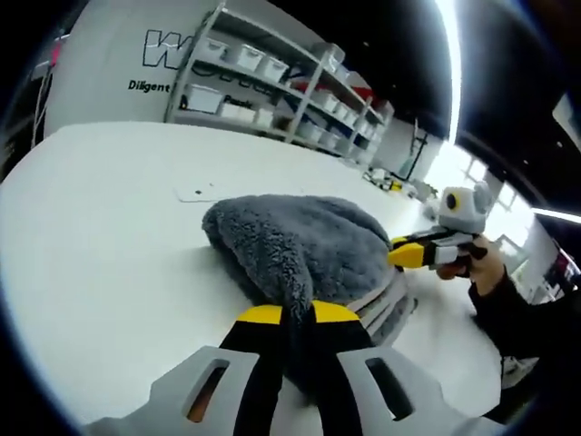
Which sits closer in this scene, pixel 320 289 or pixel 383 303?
pixel 320 289

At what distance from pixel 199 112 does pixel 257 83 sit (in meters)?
0.99

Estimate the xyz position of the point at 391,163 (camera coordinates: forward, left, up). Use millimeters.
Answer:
(5196, -2993, 1668)

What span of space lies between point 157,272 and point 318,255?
13.4 centimetres

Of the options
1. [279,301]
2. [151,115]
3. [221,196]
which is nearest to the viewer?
[279,301]

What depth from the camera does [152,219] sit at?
0.574ft

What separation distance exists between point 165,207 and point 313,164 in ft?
2.21

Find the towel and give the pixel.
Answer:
(300, 238)

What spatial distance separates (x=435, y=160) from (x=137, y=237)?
248.06 inches

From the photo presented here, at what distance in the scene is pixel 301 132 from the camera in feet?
9.80

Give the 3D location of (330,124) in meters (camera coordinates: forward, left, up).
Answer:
(3.733, -0.793, 1.976)

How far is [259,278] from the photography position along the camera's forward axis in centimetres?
12.5

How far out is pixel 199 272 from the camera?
0.15 metres

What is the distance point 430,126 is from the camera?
416.9 centimetres

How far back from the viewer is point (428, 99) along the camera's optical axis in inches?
113.60

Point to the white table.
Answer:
(99, 226)

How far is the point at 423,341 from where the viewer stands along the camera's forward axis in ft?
0.51

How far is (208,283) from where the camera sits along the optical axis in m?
0.14

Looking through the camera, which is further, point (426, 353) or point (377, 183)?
point (377, 183)
